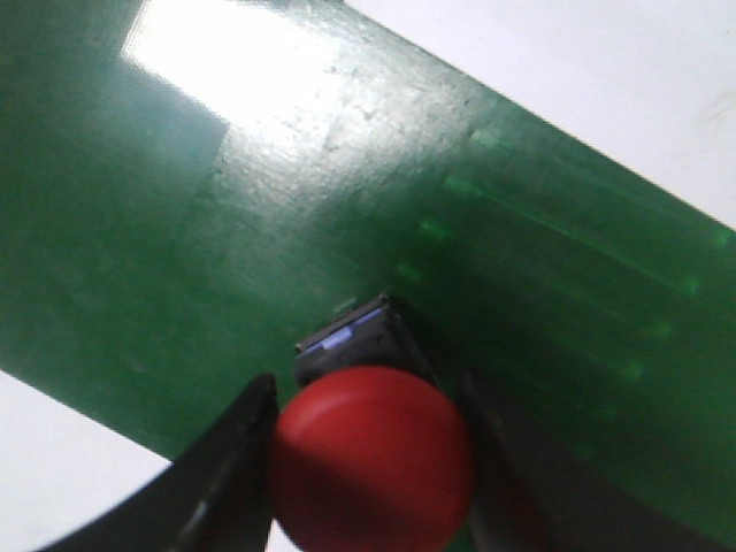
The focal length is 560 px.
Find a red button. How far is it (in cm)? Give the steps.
Location: (372, 454)
Opposite edges: (270, 458), (470, 458)
Size in the image = 470 - 270 = 200 px
Physical size ≈ 3.3 cm
Depth = focal length * physical size / size in the image = 560 * 3.3 / 200 = 9.2 cm
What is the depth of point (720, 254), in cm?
16.8
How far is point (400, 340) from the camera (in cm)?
12.0
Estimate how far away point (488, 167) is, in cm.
16.6
